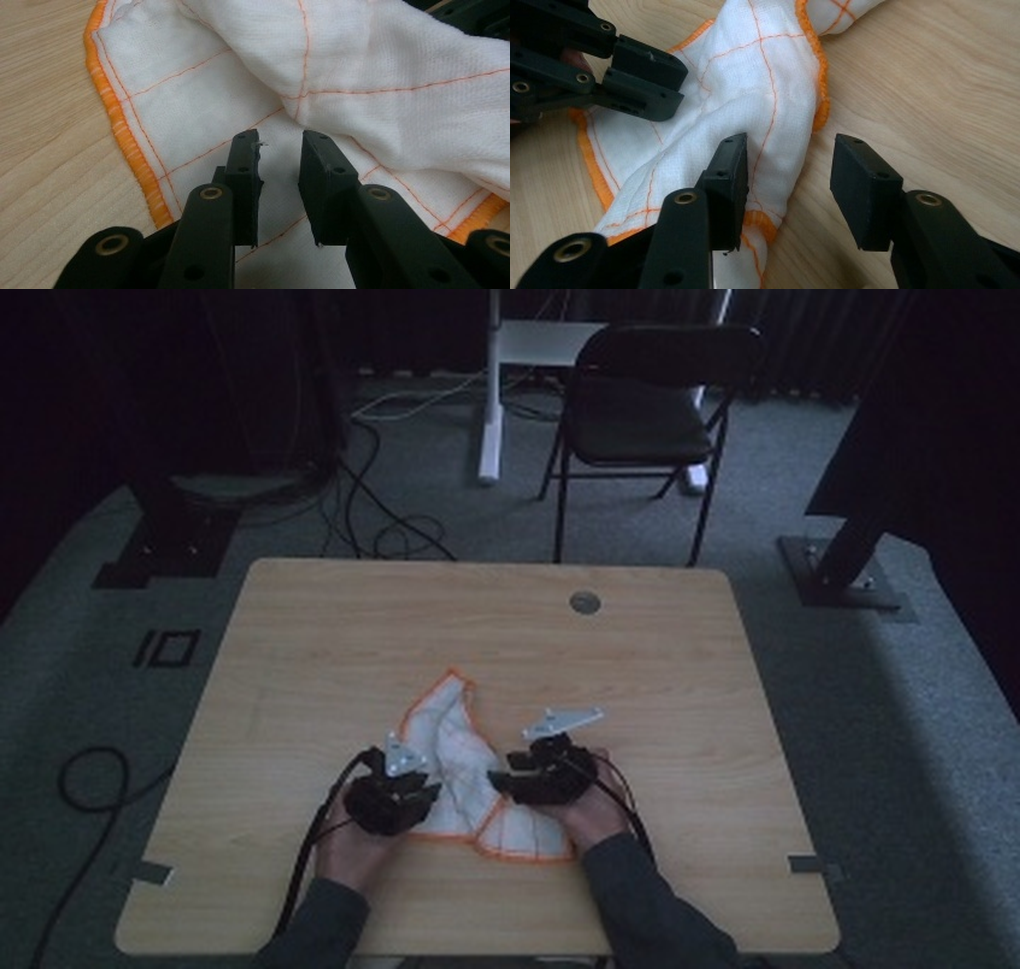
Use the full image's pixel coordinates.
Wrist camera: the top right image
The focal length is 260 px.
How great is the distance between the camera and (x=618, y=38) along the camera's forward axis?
14.9cm

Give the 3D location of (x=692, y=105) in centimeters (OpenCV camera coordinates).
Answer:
(-4.5, -2.4, 16.2)

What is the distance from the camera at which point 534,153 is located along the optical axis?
177 millimetres

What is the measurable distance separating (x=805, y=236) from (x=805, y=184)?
0.078 ft

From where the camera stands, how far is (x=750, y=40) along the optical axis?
0.416 ft

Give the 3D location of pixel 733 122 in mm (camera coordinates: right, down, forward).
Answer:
(-12, -8, 101)

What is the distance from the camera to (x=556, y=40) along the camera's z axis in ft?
0.450

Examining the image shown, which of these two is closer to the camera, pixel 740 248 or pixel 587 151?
pixel 740 248

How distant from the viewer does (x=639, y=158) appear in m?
0.154

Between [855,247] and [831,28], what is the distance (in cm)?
12.1

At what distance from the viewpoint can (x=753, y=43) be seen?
0.128 m

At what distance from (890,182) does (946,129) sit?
0.252 feet

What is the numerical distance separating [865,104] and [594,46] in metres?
0.154

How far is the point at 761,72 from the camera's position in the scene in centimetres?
11.6

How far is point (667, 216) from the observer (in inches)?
2.35

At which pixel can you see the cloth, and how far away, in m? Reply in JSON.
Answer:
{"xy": [762, 90], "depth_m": 0.115}

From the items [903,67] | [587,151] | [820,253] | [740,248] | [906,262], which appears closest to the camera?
[906,262]

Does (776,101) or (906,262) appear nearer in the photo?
(906,262)
